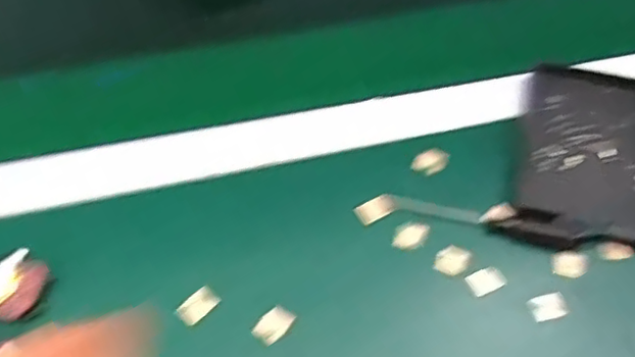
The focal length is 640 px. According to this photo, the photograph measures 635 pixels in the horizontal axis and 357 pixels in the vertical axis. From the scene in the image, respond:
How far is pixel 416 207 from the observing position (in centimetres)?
43.9

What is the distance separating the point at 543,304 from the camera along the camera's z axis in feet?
1.311

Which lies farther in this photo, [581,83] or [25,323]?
[581,83]

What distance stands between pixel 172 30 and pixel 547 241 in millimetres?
1130

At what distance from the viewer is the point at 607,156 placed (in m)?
0.454

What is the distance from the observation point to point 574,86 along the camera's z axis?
47.1cm

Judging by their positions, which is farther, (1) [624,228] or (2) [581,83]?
(2) [581,83]

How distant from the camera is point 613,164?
1.477 ft

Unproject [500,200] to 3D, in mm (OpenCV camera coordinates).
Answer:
(128, 15, 451)

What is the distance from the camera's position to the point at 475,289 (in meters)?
0.414

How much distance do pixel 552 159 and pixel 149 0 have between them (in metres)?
1.147

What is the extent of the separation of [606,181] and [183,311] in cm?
29.8

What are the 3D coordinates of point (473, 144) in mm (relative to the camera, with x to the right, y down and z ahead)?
(110, -24, 455)

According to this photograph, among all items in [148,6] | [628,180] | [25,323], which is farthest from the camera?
[148,6]

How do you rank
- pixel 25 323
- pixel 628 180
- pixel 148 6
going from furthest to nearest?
pixel 148 6 → pixel 628 180 → pixel 25 323

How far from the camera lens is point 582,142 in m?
0.456

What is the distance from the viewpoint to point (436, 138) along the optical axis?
45.8cm

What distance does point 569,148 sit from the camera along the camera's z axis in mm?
456

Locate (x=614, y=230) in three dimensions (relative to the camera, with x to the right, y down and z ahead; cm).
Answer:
(19.2, 3.3, 41.7)

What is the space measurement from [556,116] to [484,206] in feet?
0.276

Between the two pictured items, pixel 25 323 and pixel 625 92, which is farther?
pixel 625 92

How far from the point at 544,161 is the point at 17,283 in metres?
0.355
